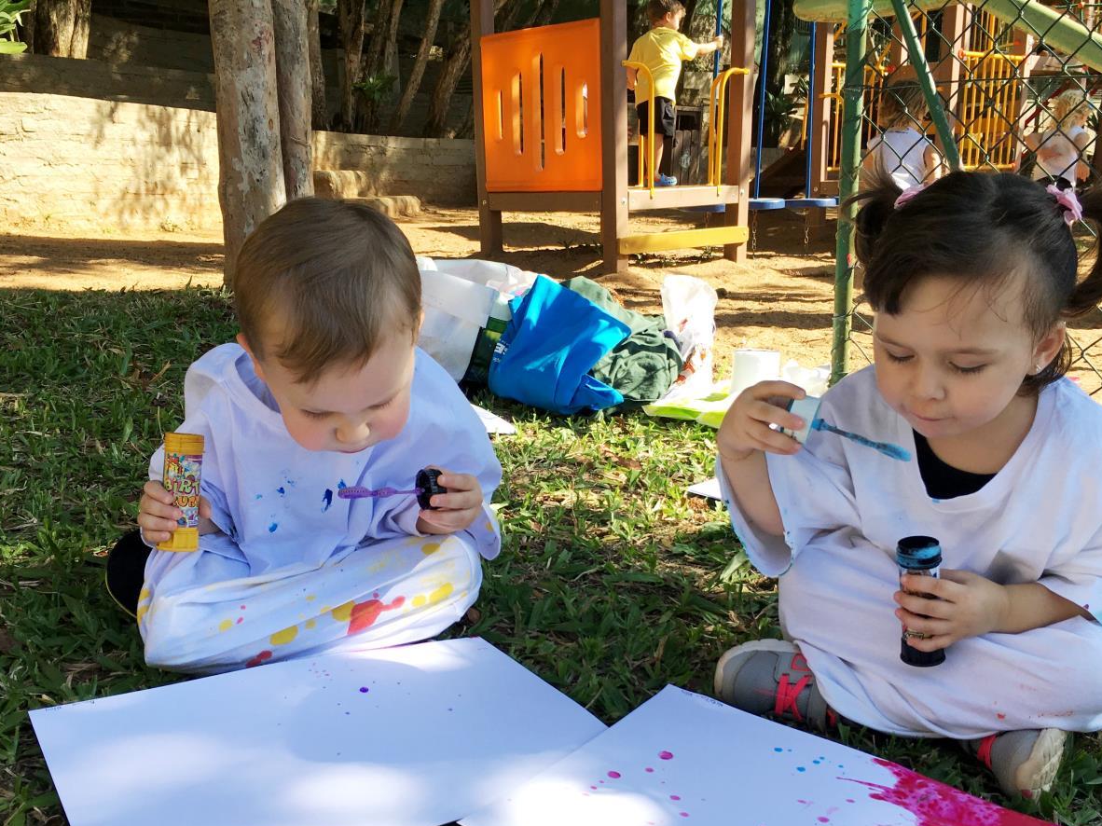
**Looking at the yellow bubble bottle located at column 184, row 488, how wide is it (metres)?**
Around 0.032 m

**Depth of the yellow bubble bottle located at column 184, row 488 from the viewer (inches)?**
Around 60.8 in

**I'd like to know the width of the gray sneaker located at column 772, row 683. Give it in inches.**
Around 2.8 in

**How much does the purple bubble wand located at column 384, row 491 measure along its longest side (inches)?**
Around 3.9 in

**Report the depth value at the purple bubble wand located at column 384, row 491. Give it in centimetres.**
Around 162.0 cm

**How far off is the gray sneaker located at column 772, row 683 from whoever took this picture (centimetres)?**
Around 152.1 cm

